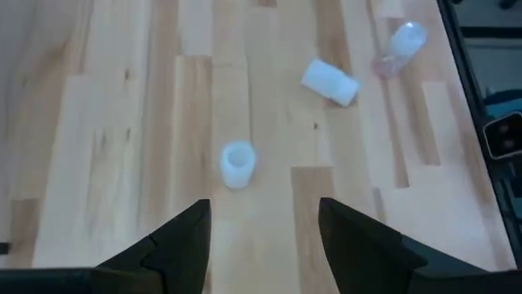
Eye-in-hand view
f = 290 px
Please state the horizontal and vertical adjustment that aligns the gripper's axis with the translucent bottle at (409, 37).

17.6 cm right / 7.6 cm up

Measured only along the gripper's pointing direction, how far away from the fingertips is the translucent bottle at (409, 37)?

24.5 cm

